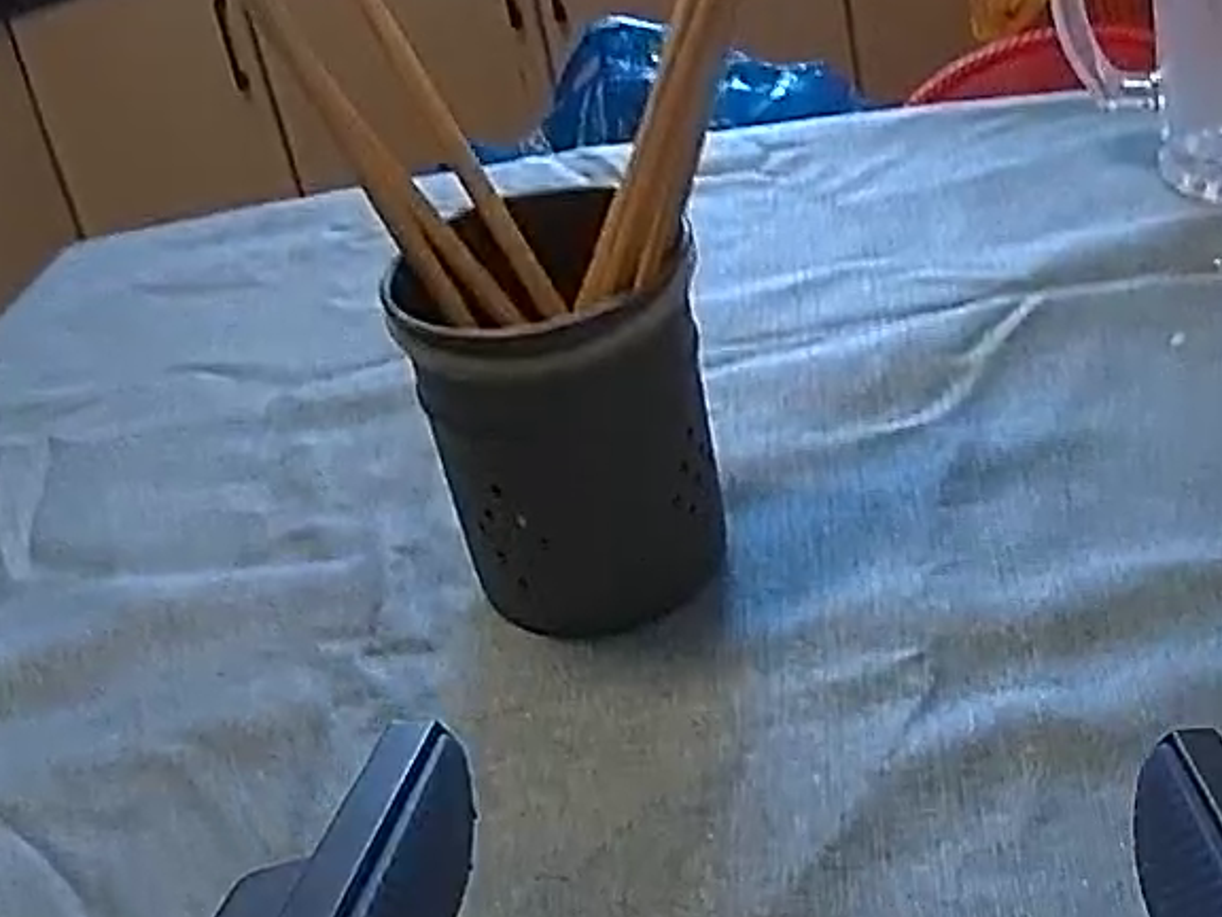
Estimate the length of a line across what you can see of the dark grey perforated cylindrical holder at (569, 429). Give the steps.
Physical size ≈ 7.1 cm
Edges: (440, 457), (709, 425)
Size in the image = √((709 - 440)² + (457 - 425)²) = 271 px
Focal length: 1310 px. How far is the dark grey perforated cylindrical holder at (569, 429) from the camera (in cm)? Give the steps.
Distance from the camera = focal length × physical size / size in the image = 1310 × 7.1 / 271 = 34.3 cm
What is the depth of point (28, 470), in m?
0.47
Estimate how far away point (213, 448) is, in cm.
46.5
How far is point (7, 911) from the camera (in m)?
0.28
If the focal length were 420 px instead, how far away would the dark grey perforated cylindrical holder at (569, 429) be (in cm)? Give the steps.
Distance from the camera = focal length × physical size / size in the image = 420 × 7.1 / 271 = 11.0 cm
